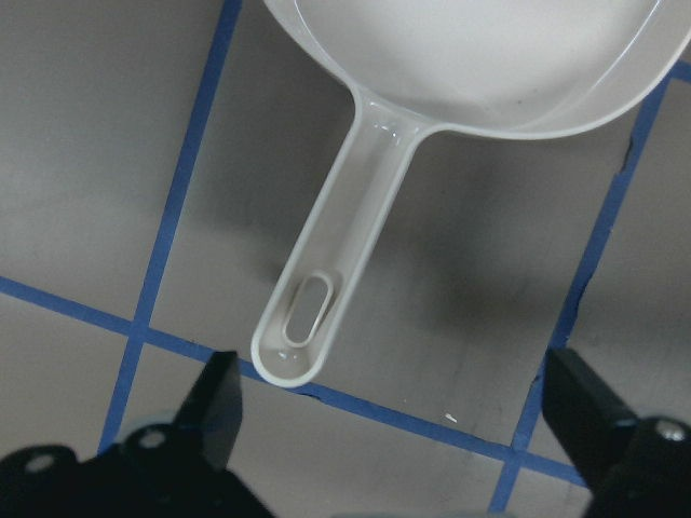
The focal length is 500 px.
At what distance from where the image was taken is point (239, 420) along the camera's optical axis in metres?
0.14

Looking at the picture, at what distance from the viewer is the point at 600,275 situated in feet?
0.93

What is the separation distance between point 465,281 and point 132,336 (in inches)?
7.67

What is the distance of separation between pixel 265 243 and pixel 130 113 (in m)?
0.11

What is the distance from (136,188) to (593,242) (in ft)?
0.86

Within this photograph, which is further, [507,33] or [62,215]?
[62,215]

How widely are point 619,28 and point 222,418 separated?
0.907 ft

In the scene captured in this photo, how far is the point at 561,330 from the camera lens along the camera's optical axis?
0.28 metres

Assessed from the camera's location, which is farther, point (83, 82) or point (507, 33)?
point (83, 82)

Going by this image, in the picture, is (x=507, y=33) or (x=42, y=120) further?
(x=42, y=120)

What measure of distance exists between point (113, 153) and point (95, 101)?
32 millimetres

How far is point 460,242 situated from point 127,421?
0.22 metres

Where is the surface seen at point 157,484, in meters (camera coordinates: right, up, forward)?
(-0.034, -0.040, 0.088)

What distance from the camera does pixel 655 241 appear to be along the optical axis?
283 mm

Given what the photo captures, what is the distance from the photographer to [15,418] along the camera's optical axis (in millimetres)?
289

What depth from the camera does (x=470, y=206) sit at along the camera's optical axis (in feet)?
0.94

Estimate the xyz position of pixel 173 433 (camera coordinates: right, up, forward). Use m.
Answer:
(-0.035, -0.035, 0.100)

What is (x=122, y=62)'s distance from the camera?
291mm

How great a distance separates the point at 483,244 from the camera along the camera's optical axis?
28.5cm

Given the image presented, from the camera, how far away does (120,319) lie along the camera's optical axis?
0.29 meters

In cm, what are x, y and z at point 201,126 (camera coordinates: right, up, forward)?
(-8.6, 7.6, 28.9)
